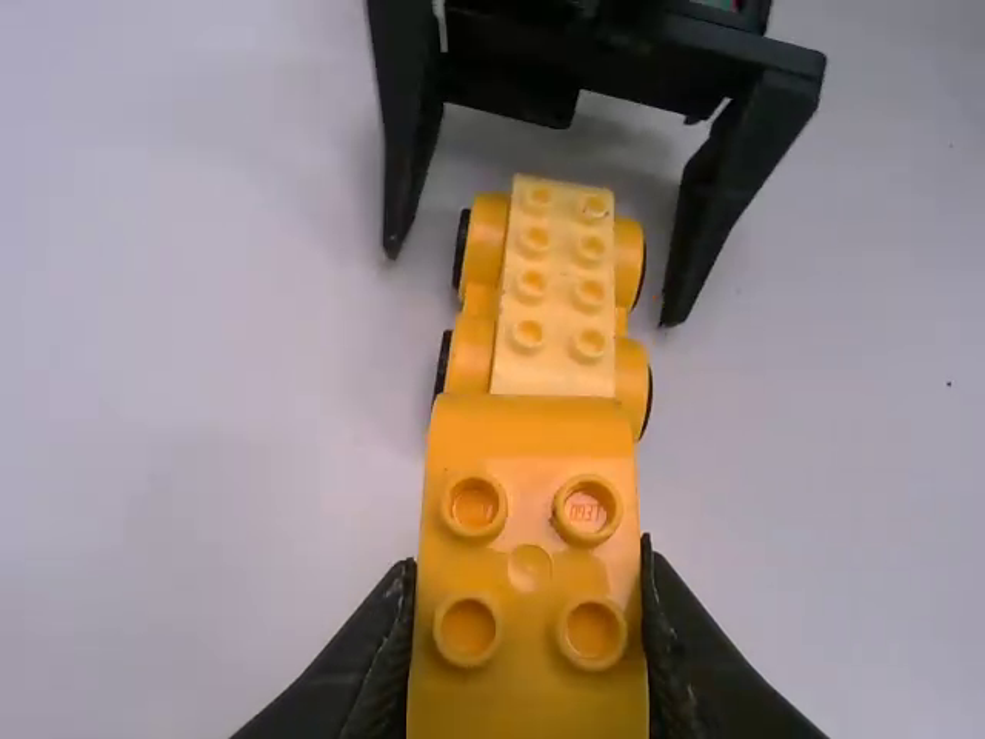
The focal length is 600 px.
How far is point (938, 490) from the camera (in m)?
0.200
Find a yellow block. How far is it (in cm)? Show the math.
Pixel: (528, 647)
Edges: (419, 565), (639, 565)
Size in the image = 639 - 419 = 220 px
Physical size ≈ 3.2 cm
Distance = focal length · physical size / size in the image = 600 · 3.2 / 220 = 8.7 cm
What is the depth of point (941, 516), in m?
0.195
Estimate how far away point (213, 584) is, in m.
0.153
